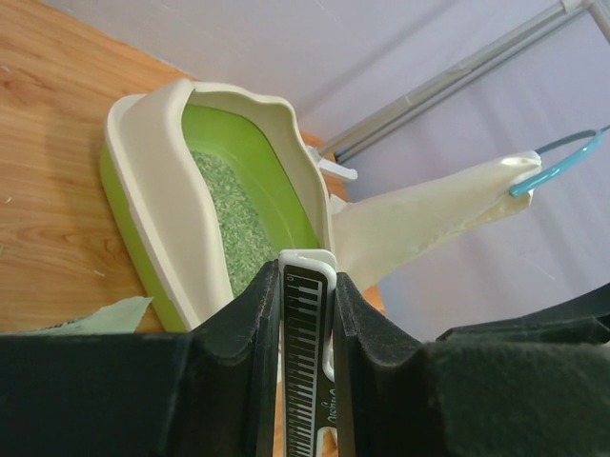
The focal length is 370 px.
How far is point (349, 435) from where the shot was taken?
0.087m

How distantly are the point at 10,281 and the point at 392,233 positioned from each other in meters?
0.431

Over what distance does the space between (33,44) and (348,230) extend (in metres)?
0.466

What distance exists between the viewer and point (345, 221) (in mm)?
579

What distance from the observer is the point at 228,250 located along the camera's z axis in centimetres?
52.3

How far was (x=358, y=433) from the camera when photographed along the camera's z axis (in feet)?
0.241

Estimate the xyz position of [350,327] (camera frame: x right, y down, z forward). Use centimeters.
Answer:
(0.9, 2.3, 9.0)

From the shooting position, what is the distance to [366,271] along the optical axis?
55.7 cm

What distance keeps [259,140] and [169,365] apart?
561 millimetres

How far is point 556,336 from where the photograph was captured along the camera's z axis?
7.35 inches

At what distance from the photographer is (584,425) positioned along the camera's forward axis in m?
0.030

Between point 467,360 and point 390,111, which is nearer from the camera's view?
point 467,360

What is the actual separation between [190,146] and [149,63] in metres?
0.164

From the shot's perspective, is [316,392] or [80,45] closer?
[316,392]

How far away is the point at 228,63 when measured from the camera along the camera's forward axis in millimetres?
642

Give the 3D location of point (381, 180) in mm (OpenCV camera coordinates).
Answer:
(181, -132, 953)

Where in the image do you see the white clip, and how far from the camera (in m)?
[305, 352], 0.140 m
